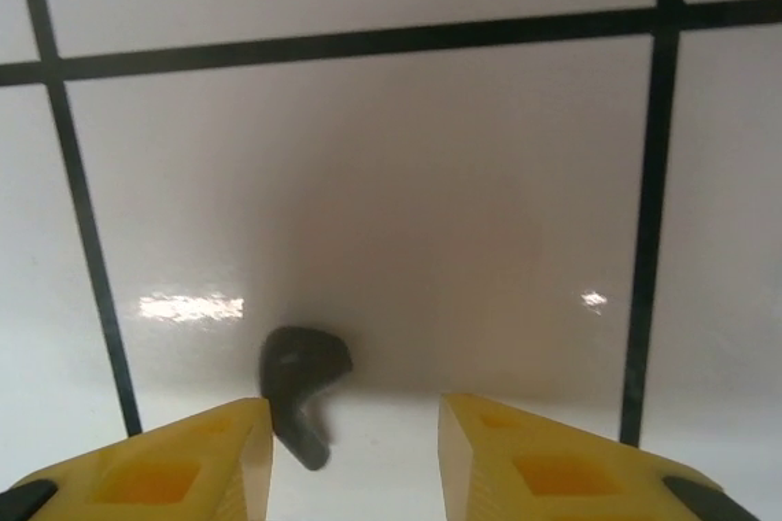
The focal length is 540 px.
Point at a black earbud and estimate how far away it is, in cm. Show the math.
Location: (303, 387)
Edge pixels: (284, 445), (315, 328)
Size in the image = sqrt((315 - 284)^2 + (445 - 328)^2) = 121 px
Real size ≈ 2.4 cm
Depth = focal length * real size / size in the image = 540 * 2.4 / 121 = 10.7 cm
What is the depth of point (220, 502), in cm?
6.1
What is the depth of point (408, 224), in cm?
9.4
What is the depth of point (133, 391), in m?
0.113
